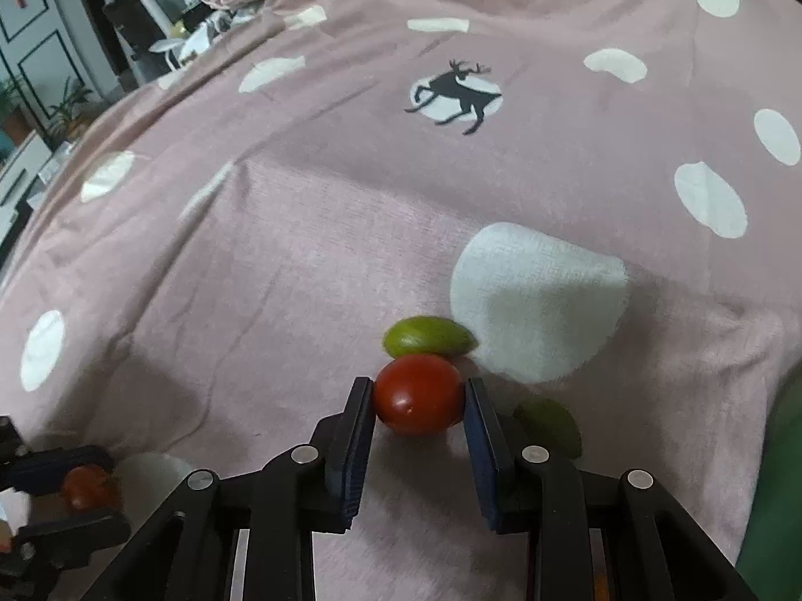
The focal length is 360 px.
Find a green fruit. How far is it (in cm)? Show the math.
Location: (429, 336)
Endpoints: (383, 336), (475, 338)
Apparent size = √((475 - 383)² + (338 - 336)²) = 92 px
Real size ≈ 3.6 cm
Distance = focal length × real size / apparent size = 360 × 3.6 / 92 = 14.1 cm
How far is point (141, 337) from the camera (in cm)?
13.1
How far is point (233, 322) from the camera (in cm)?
14.9
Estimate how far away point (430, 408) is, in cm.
10.8
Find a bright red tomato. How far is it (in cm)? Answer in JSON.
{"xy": [419, 401], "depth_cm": 10.8}
